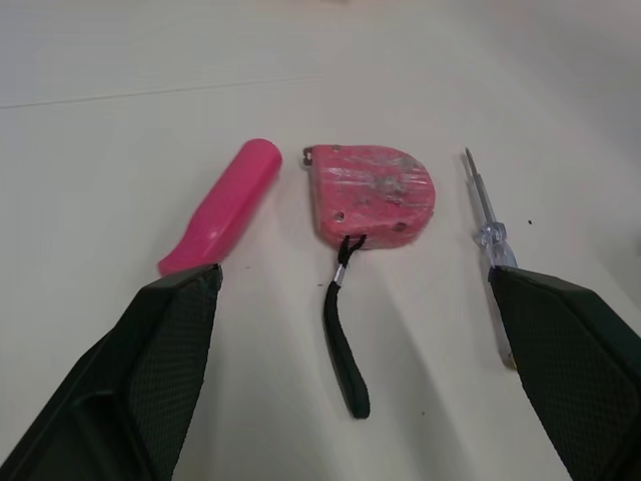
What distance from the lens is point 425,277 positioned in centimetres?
16.7

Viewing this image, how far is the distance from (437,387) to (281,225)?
9.2 cm

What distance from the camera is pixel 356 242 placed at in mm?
174

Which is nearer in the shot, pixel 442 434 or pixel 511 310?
pixel 511 310

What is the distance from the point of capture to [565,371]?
7.2 centimetres

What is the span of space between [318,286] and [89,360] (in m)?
0.104

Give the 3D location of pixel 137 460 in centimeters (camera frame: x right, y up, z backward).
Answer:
(-3.0, -3.4, -6.1)

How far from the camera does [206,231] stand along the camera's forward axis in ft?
0.510

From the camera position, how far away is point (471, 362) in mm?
141

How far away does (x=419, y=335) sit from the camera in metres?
0.148

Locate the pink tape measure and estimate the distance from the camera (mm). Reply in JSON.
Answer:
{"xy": [373, 194], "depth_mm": 179}

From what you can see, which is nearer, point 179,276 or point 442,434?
point 179,276

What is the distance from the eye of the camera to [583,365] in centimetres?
6.7

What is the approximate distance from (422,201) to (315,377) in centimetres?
9.2

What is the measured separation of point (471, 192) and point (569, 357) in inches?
5.59

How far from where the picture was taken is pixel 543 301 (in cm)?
7.9

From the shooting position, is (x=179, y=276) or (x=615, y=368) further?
(x=179, y=276)

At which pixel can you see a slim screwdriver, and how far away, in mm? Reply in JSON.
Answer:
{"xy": [488, 215], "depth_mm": 188}

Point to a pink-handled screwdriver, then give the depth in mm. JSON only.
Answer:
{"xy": [224, 207], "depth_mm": 163}

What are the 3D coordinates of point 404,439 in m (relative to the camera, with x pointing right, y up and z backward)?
(0.024, -0.062, -0.123)
